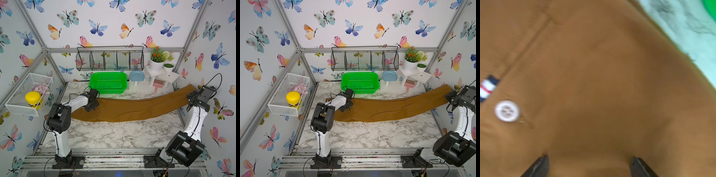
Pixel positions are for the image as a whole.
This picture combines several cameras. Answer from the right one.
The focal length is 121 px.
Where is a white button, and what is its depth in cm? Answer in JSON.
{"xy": [507, 110], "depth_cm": 8.7}
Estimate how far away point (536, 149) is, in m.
0.091
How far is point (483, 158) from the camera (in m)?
0.089
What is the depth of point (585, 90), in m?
0.093
